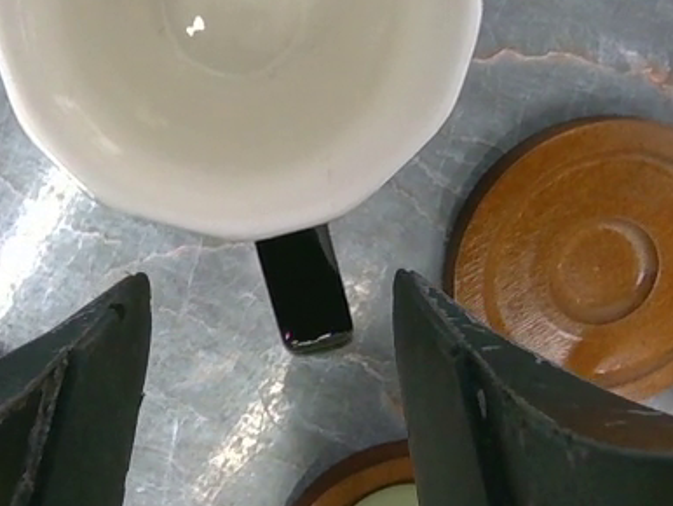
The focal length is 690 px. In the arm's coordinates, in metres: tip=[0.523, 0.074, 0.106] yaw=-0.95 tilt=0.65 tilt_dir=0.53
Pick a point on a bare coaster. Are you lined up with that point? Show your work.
Bare coaster: pixel (604, 250)
Going straight down, the gripper lands at: (254, 203)
Error right in the picture ≈ 0.124 m
Error up in the picture ≈ -0.017 m
Picture right, in the arm's axes = (cos(yaw), sin(yaw)) = (cos(-0.95), sin(-0.95)) = (0.582, -0.813)
Picture up, in the arm's axes = (-sin(yaw), cos(yaw)) = (0.813, 0.582)
Move = error right × picture right + error up × picture up = 0.124 × (0.582, -0.813) + (-0.017) × (0.813, 0.582) = (0.058, -0.111) m
New position = tip + move = (0.523, 0.074) + (0.058, -0.111) = (0.581, -0.037) m
Length of the move = √(0.058² + (-0.111)²) = 0.125 m
Lined up (within 0.02 m)? 0.125 ≥ 0.02, so no
